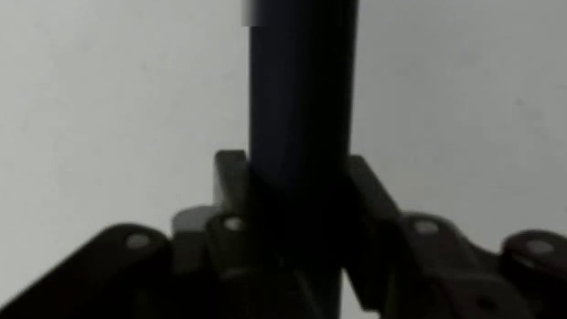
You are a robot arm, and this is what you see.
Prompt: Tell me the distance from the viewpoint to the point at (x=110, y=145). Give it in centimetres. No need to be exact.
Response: It's 24 centimetres away.

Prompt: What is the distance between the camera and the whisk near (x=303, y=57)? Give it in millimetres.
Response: Maybe 148 millimetres.

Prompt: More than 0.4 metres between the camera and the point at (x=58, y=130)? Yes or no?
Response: no

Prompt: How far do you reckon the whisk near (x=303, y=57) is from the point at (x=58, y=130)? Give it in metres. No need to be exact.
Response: Just about 0.13 metres.

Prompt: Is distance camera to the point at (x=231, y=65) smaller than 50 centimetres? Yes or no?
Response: yes

